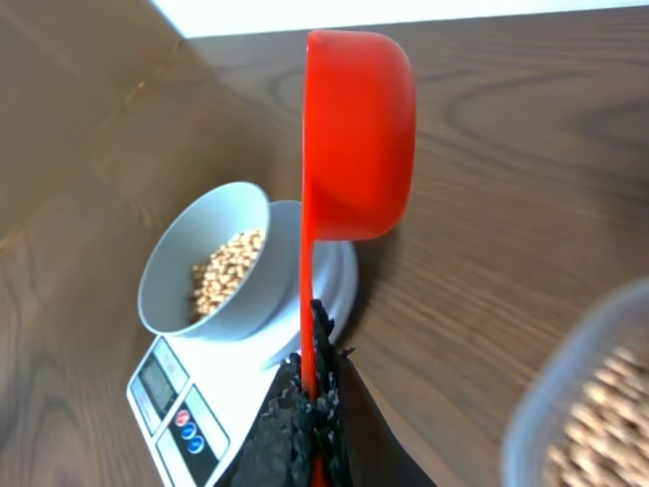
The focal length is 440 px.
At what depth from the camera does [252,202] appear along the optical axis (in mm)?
313

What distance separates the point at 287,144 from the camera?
1.566 feet

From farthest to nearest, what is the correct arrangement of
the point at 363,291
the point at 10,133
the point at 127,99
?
the point at 127,99 → the point at 10,133 → the point at 363,291

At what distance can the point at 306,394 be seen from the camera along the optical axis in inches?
3.28

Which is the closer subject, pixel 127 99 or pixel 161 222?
pixel 161 222

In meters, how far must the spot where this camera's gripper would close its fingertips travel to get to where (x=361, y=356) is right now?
0.196

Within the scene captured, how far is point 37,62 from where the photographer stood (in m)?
0.837

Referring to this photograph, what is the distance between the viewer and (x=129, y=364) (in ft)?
1.382

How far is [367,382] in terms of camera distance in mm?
273

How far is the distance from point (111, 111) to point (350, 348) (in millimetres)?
893

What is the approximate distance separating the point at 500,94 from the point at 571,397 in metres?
0.258

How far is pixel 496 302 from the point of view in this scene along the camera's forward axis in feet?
0.841

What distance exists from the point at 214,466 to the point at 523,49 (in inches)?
15.15

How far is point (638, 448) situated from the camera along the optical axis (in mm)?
142

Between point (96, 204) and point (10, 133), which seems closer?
point (96, 204)

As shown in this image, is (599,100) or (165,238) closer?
(599,100)

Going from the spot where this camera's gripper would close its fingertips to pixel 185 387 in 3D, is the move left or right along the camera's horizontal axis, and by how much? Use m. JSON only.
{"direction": "left", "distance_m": 0.101}

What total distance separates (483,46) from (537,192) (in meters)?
0.174

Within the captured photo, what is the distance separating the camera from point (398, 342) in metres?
0.276

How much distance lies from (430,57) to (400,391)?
1.024 ft

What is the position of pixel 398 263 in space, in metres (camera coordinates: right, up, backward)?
(0.051, -0.014, -0.310)

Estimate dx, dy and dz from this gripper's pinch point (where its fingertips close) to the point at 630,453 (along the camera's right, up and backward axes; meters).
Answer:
(0.101, -0.032, -0.047)

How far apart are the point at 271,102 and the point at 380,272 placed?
1.082 ft

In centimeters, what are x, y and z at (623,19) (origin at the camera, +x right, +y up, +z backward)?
(21.1, 15.8, -31.6)

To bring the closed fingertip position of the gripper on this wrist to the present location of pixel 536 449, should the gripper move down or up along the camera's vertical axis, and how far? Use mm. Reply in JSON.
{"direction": "down", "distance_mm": 35}

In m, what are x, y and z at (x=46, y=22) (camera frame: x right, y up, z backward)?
(-0.544, 0.434, -0.825)

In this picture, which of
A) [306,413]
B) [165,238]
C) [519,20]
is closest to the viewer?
[306,413]
